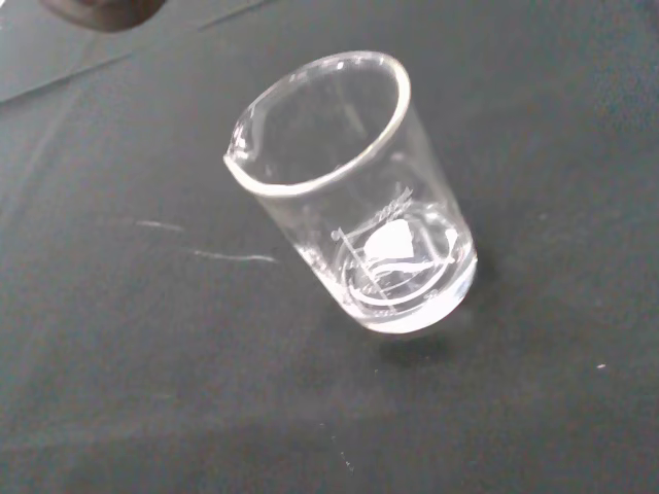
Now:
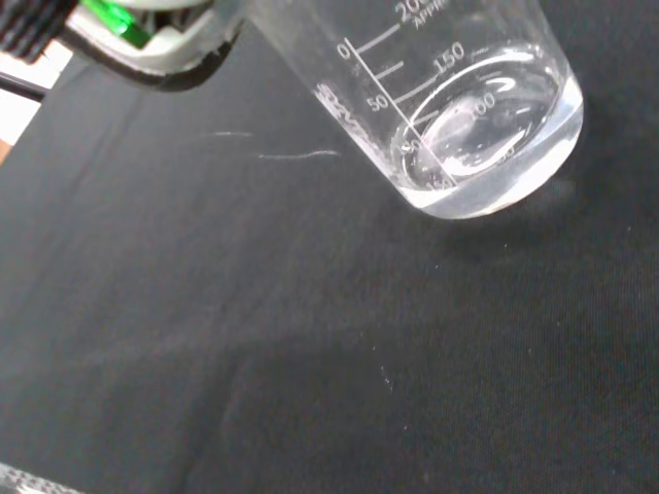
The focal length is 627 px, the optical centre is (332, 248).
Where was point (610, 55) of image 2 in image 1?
[489, 214]
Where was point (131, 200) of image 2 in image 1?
[50, 279]
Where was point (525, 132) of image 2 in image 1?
[441, 274]
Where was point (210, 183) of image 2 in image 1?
[144, 272]
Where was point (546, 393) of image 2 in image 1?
[468, 472]
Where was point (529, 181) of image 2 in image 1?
[442, 310]
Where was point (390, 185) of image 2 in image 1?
[331, 299]
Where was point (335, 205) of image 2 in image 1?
[279, 308]
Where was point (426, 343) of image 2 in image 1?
[375, 433]
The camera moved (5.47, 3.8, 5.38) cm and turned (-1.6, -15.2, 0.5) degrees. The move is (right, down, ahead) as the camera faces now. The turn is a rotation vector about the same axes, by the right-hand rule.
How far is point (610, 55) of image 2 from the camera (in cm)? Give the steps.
In image 1: (489, 214)
Lens distortion: small
With the camera's turn undone = (489, 214) rotated by (1.6, 15.2, -0.5) degrees = (683, 189)
Shift in y = 189 - 55 = 134 px
Pixels from centre = 189 - 248 = -59 px
Depth = (focal length * move down - pixels from centre * move ahead) / shift = (627 * 3.8 - (-59) * 5.38) / 134 = (2382.6 - (-317.42)) / 134 = 2700.02 / 134 = 20.1 cm
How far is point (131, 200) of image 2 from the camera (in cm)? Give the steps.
In image 1: (50, 279)
Lens distortion: small
With the camera's turn undone = (50, 279) rotated by (1.6, 15.2, -0.5) degrees = (233, 261)
Shift in x = 233 - 131 = 102 px
Pixels from centre = 233 - 332 = -99 px
Depth = (focal length * move right - pixels from centre * move ahead) / shift = (627 * 5.47 - (-99) * 5.38) / 102 = (3429.69 - (-532.62)) / 102 = 3962.31 / 102 = 38.8 cm
